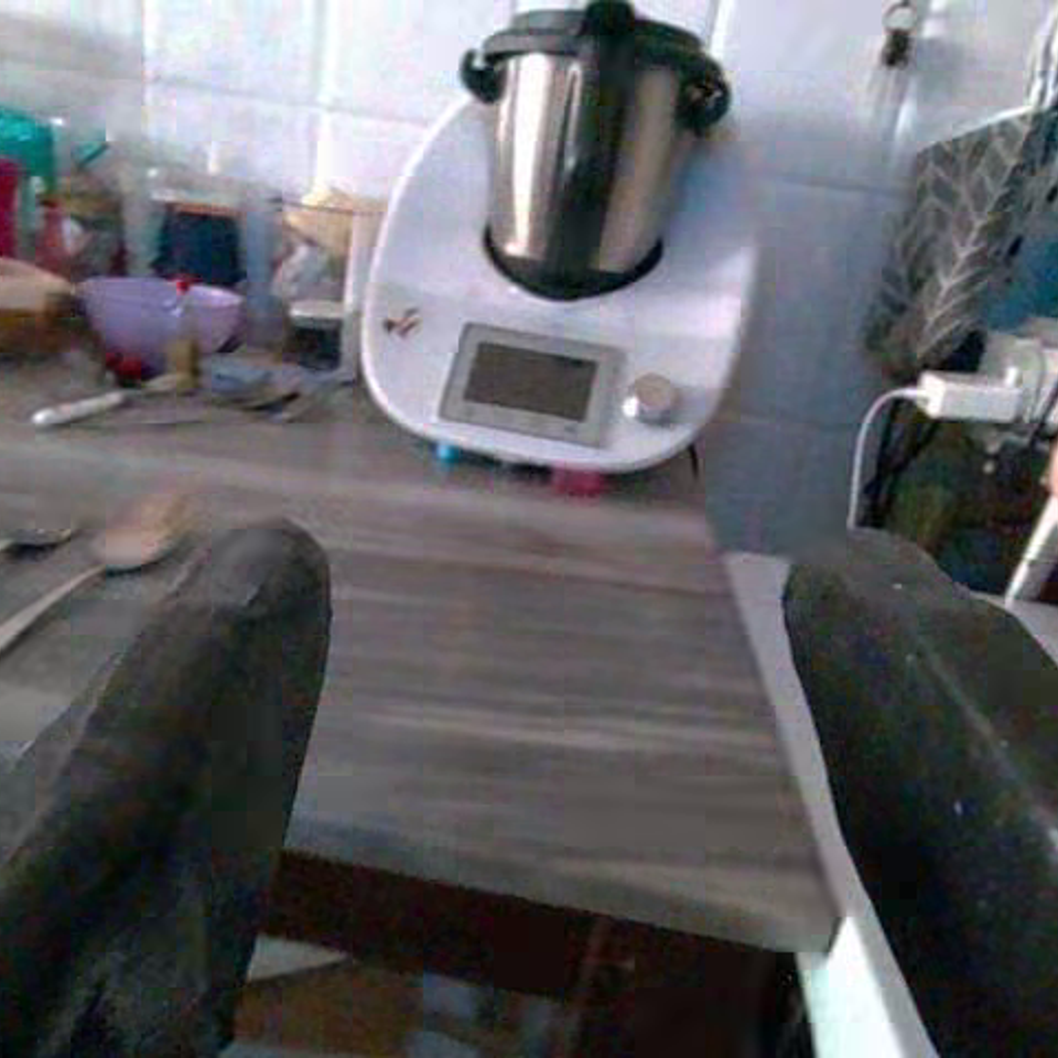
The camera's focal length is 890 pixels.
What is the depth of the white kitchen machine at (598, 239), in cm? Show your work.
Real span ≈ 28.8 cm
Opposite edges: (395, 192), (751, 275)
Span in the image = √((751 - 395)² + (275 - 192)²) = 366 px
Distance = focal length × real span / span in the image = 890 × 28.8 / 366 = 70.0 cm
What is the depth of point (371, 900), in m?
0.296
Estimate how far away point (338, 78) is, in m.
0.866
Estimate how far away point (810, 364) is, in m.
0.889
